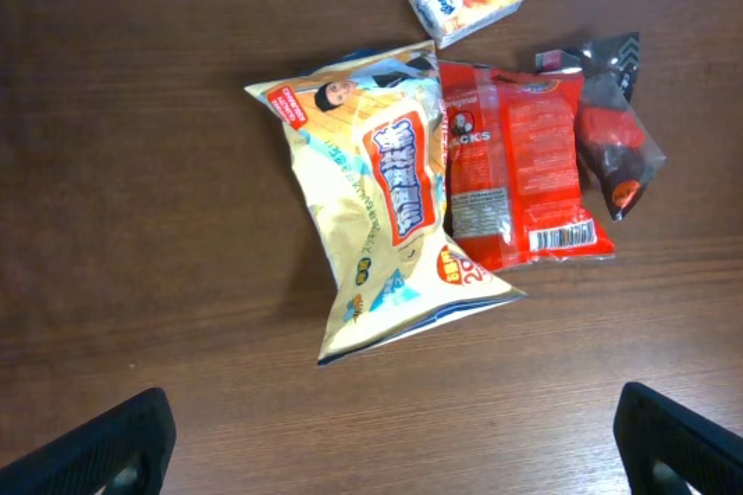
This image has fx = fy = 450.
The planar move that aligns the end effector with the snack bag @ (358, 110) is two centimetres left and three centimetres up.
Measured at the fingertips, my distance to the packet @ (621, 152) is thirty centimetres.
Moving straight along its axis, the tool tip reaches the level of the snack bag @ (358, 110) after twenty-two centimetres.
